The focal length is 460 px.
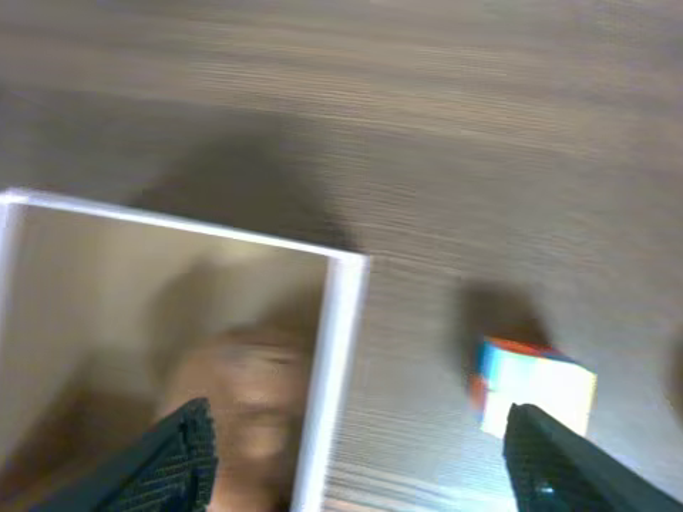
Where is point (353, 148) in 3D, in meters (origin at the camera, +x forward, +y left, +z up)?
(0.327, -0.009, 0.076)

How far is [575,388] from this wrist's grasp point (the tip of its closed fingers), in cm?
21.7

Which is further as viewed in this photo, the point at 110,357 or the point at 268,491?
the point at 110,357

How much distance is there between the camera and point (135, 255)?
13.52 inches

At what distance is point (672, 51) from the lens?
0.303 m

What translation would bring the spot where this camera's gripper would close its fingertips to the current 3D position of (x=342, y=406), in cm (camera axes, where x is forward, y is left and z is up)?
(23.3, 0.4, -7.2)

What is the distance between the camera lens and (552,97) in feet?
1.023

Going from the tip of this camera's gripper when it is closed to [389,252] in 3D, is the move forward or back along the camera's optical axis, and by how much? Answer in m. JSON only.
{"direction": "forward", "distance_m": 0.229}

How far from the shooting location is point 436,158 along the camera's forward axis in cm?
32.1

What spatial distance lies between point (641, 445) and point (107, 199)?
0.417m

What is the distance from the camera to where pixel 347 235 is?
1.074ft

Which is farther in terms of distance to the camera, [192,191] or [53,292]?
[192,191]

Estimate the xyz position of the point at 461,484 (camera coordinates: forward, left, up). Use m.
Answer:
(0.318, -0.085, -0.160)

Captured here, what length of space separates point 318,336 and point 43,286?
0.575 feet

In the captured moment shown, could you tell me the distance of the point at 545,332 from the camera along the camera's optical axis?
0.312 metres

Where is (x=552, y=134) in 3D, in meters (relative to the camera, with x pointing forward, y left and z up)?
(0.312, -0.147, 0.085)

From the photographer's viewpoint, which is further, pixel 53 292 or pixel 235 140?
pixel 235 140

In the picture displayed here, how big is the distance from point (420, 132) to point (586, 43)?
0.131 m

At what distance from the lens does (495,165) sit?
1.037 ft

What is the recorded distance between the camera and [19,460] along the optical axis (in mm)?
296

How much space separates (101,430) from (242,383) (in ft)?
0.390

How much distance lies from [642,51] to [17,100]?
0.453 m

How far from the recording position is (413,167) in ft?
1.057

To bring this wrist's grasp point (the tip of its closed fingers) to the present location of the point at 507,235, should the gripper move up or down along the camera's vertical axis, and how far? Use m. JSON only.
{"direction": "up", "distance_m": 0.049}

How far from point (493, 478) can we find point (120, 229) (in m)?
0.320
